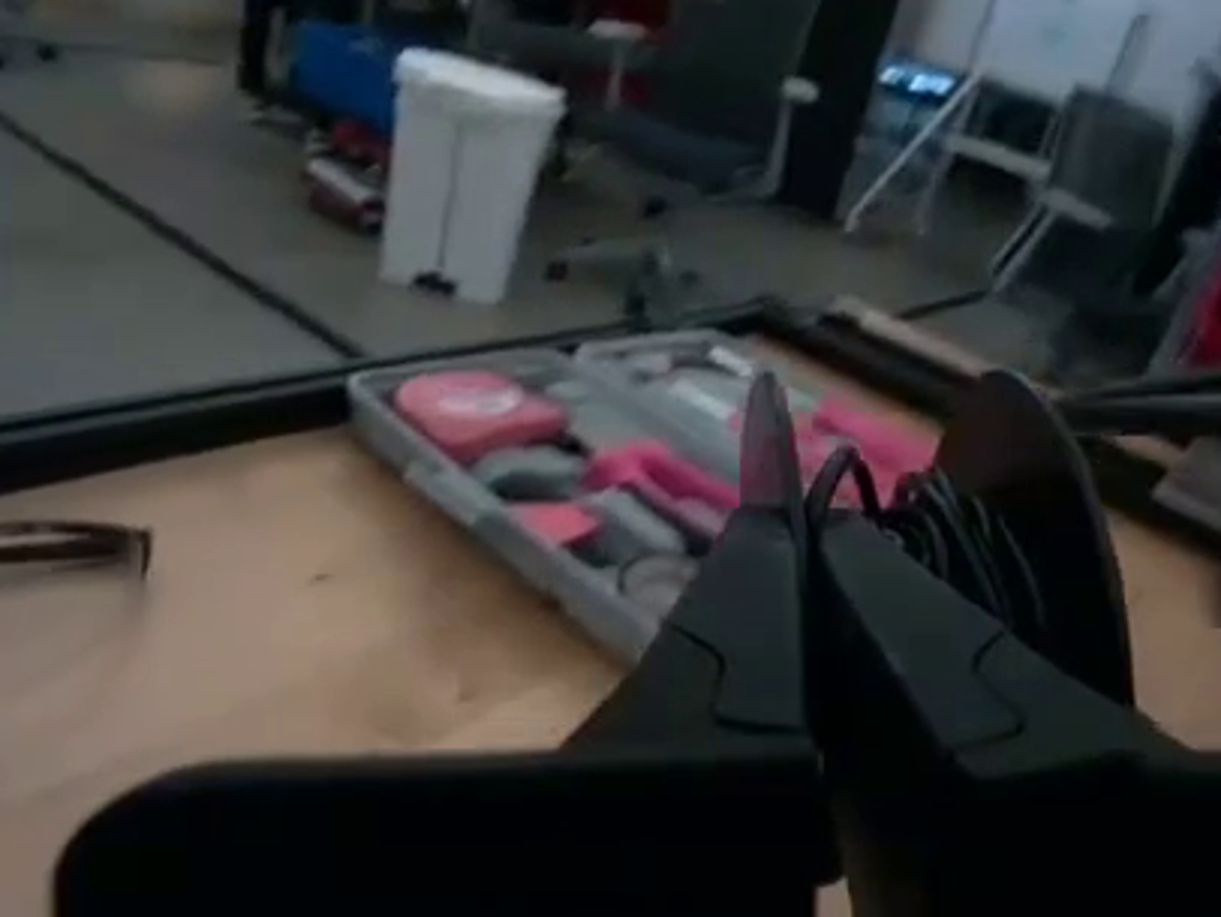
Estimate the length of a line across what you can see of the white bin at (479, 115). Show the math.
Physical span: about 37.7 cm
Edges: (393, 161), (530, 195)
Span in the image = sqrt((530 - 393)^2 + (195 - 161)^2) = 141 px
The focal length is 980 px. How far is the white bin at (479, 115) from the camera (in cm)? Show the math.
Distance from the camera = focal length * physical span / span in the image = 980 * 37.7 / 141 = 262.0 cm
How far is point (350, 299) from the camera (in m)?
2.54
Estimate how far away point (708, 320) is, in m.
0.64
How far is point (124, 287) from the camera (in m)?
2.23
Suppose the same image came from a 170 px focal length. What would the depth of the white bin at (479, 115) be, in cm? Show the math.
Distance from the camera = focal length * physical span / span in the image = 170 * 37.7 / 141 = 45.5 cm
